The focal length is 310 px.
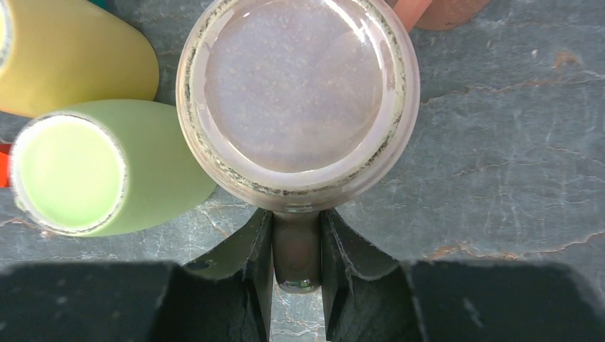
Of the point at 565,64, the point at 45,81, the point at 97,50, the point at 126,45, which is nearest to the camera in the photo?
the point at 45,81

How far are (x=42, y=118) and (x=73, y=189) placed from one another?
3.4 centimetres

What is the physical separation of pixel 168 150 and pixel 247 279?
11.6 cm

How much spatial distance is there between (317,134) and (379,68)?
28 millimetres

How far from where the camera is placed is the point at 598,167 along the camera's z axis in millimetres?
224

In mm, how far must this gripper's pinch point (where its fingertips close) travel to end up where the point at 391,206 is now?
110

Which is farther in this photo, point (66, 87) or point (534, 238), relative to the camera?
point (534, 238)

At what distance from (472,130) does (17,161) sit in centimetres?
27.0

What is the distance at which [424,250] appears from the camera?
0.776ft

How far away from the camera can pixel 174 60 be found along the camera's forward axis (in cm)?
23.1

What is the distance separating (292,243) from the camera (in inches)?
4.65

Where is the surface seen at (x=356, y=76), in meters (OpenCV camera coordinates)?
(0.018, -0.031, 0.099)

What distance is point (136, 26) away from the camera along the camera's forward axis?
22.9 centimetres

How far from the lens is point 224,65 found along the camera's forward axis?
10.2cm

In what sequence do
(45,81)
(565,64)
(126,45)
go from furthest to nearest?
(565,64), (126,45), (45,81)

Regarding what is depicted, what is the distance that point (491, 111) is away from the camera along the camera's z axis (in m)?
0.22

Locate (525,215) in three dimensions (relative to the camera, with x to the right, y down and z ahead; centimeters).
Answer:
(16.9, 3.3, 23.0)

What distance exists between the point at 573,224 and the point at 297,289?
0.23 metres

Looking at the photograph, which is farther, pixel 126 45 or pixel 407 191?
pixel 407 191

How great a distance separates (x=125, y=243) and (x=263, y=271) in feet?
0.66

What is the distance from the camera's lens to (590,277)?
0.23 meters

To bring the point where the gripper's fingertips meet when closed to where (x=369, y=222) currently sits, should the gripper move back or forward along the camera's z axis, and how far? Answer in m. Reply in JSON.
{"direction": "forward", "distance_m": 0.087}

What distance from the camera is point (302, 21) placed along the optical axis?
9.9cm

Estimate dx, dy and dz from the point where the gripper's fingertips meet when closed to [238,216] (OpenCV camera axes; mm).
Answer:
(-47, 18, 91)

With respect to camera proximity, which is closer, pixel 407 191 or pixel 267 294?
pixel 267 294

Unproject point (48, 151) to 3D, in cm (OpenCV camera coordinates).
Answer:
(-11.3, -0.9, 13.7)

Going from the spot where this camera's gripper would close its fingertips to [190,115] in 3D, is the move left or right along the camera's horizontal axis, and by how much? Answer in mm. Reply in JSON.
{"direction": "left", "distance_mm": 35}
